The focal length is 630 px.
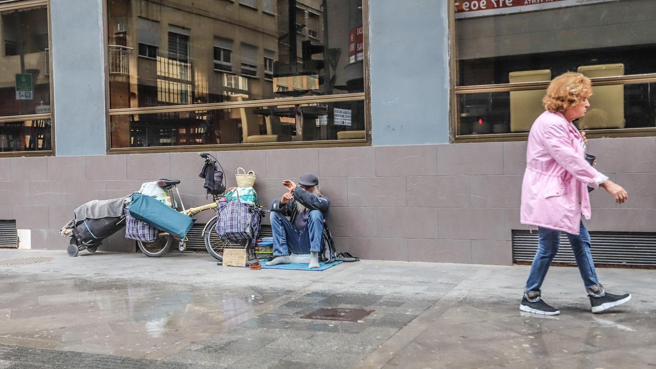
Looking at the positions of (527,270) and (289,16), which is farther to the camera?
(289,16)

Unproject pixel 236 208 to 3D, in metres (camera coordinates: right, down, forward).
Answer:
(-1.17, 0.31, 8.02)

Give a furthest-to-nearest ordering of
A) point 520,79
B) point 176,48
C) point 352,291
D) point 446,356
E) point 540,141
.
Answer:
point 176,48, point 520,79, point 352,291, point 540,141, point 446,356

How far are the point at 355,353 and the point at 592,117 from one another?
4671mm

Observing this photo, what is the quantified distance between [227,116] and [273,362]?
5.76 meters

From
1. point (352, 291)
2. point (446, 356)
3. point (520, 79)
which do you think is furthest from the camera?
point (520, 79)

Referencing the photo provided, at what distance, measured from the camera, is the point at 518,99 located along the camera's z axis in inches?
300

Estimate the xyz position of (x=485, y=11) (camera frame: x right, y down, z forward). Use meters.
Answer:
(1.96, -2.15, 7.84)

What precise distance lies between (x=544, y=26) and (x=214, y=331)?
17.7 ft

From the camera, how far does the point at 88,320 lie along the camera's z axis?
5293mm

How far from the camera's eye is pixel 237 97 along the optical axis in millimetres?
9203

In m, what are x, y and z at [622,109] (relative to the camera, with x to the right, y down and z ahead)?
(3.36, -0.85, 7.18)

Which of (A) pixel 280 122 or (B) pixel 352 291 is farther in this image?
(A) pixel 280 122

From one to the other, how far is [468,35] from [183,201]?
463 cm

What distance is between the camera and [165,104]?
31.9 ft

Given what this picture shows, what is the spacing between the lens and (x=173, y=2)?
9766 mm

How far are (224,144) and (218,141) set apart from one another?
110mm

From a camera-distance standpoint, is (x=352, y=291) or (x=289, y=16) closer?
(x=352, y=291)

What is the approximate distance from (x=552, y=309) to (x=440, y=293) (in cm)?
122

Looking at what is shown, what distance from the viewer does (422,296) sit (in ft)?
19.1

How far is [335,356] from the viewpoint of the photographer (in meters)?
4.08

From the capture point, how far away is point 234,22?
30.8 feet

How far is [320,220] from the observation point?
759cm
